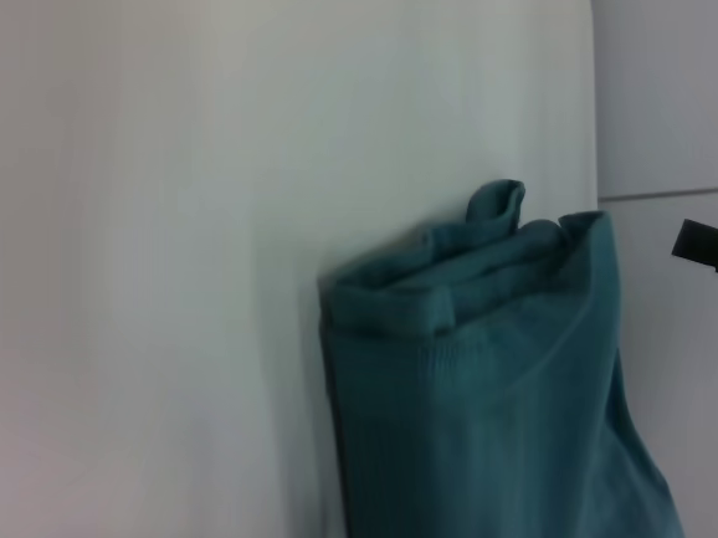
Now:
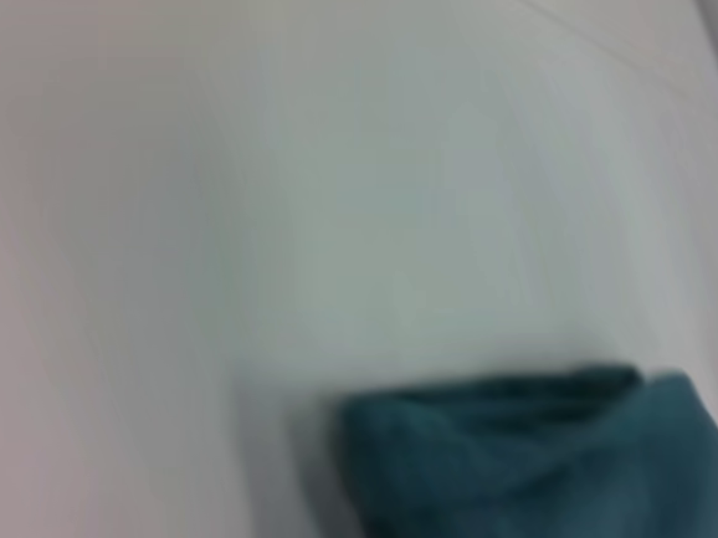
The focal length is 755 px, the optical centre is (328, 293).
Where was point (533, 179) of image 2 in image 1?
out of view
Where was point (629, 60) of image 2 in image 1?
out of view
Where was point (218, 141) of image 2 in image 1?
out of view
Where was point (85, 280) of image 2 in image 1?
out of view
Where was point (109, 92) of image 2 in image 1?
out of view
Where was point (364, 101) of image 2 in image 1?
out of view
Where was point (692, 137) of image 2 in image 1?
out of view
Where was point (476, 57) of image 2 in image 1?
out of view
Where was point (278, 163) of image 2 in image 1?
out of view
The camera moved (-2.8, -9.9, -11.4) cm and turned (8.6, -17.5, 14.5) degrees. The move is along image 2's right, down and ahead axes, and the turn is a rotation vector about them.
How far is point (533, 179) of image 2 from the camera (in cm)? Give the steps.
Match in image 1: out of view, so can't triangulate
Depth ≈ 43.1 cm
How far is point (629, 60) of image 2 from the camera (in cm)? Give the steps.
Match in image 1: out of view, so can't triangulate
Depth ≈ 62.2 cm
